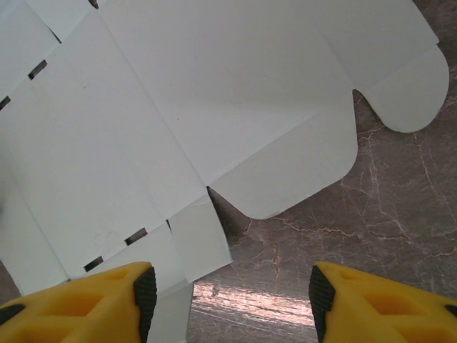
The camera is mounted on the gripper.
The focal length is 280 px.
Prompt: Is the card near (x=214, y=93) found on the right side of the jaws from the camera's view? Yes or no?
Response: no

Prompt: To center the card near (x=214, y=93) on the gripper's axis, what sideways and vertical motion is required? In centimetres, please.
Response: The gripper should go 1.1 cm left and 4.0 cm up.

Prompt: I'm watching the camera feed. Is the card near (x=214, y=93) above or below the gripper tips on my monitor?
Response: In the photo, the card near (x=214, y=93) is above the gripper tips.

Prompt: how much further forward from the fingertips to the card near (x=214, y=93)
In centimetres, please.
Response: It's 10.4 cm.

